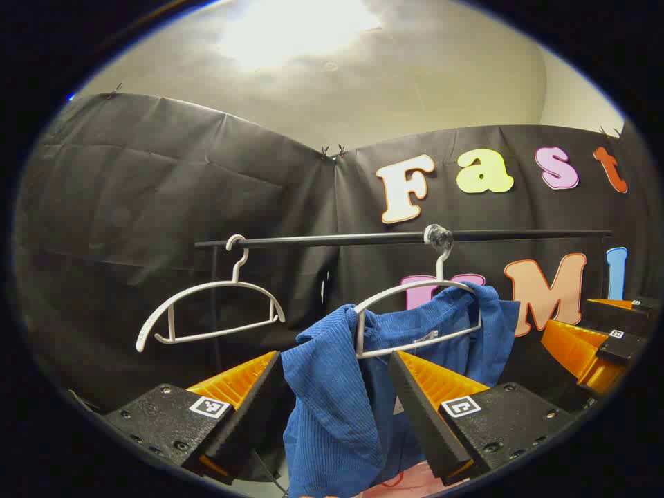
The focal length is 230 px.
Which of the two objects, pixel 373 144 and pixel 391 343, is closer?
pixel 391 343

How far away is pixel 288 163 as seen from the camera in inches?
33.86

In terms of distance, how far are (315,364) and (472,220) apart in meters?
0.72

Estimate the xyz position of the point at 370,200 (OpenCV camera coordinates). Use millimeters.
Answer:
(163, -233, 914)

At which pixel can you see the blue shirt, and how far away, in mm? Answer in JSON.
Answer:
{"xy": [337, 401], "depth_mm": 157}

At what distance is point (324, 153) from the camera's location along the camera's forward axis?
1.06 m

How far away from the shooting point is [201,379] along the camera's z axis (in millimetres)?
482

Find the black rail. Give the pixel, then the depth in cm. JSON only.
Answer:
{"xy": [379, 239], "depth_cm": 29.8}

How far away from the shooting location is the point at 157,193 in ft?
1.52

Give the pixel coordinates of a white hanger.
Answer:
[418, 311]

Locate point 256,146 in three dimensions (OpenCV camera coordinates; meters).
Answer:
(-0.296, -0.451, 0.742)

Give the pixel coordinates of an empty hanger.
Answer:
(209, 311)

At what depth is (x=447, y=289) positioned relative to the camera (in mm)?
311

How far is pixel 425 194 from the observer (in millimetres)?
760

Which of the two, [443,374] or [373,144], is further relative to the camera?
[373,144]

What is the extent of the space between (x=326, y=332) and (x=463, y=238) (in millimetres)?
233

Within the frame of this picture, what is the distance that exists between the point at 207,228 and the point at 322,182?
0.61 metres

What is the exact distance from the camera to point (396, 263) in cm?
79.6

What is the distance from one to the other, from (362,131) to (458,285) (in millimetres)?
1206

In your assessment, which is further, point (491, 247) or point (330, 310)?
point (330, 310)

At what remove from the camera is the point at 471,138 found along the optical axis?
66.8cm
